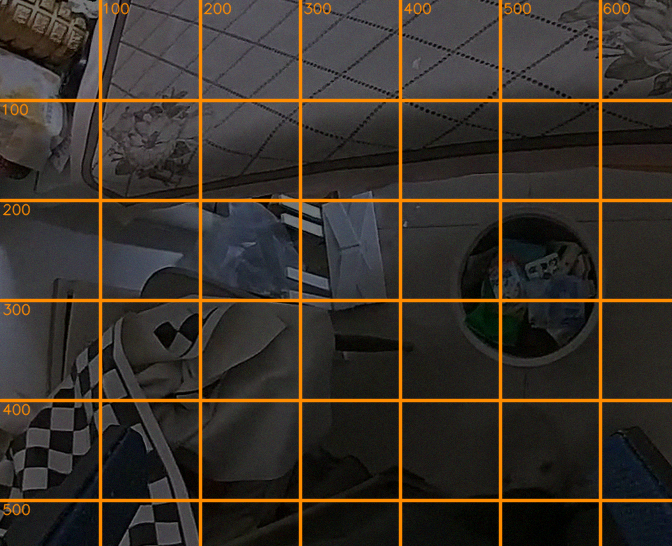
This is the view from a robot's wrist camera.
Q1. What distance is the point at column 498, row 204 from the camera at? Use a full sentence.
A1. The distance from the camera to the point at column 498, row 204 is 1.119 m.

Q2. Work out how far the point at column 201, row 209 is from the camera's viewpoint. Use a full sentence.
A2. The distance between the camera and the point at column 201, row 209 comes out to 1.172 m.

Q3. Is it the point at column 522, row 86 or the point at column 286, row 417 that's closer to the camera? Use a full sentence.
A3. Of the point at column 522, row 86 and the point at column 286, row 417, the one in front from the camera's view is the point at column 522, row 86.

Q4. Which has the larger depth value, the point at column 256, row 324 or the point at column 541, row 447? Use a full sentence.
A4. Of the point at column 256, row 324 and the point at column 541, row 447, the one farther from the camera is the point at column 541, row 447.

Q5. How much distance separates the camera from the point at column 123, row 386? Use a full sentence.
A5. The point at column 123, row 386 has a depth from the camera of 0.735 m.

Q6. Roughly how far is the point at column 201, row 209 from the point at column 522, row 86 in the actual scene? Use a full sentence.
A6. The point at column 201, row 209 and the point at column 522, row 86 sit about 0.904 m from each other.

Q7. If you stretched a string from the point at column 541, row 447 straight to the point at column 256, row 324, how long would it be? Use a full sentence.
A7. From the point at column 541, row 447 to the point at column 256, row 324 it is 0.589 m.

